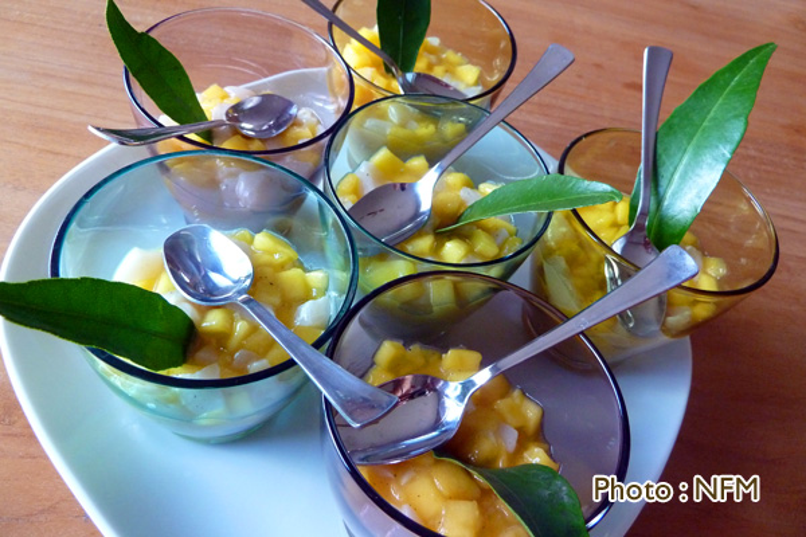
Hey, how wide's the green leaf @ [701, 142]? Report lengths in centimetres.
I'd estimate 2.7 centimetres.

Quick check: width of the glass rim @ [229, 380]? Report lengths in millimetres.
I'd estimate 85 millimetres.

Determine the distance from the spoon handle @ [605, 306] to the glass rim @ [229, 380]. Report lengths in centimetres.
Just about 11.3 centimetres.

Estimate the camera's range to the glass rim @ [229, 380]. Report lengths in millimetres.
Around 300 millimetres.

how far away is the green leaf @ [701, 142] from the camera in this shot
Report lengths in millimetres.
Around 391 millimetres.

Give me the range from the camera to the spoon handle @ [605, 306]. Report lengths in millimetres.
About 323 millimetres from the camera.

